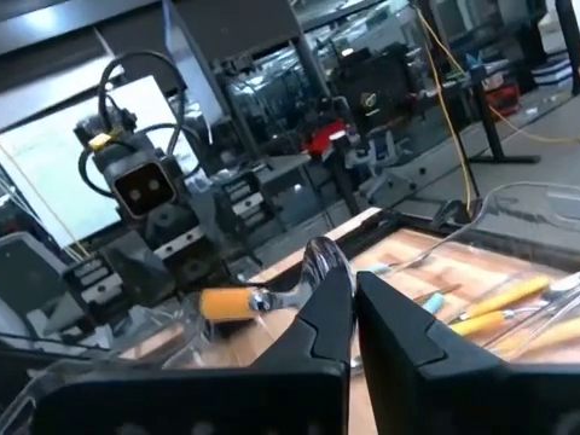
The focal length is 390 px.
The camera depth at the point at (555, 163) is 2.66 m.
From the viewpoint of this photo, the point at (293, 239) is 3.44 m away.
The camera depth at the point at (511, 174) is 2.85 m.
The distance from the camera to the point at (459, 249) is 0.56 m.
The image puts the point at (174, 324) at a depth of 0.75 m.
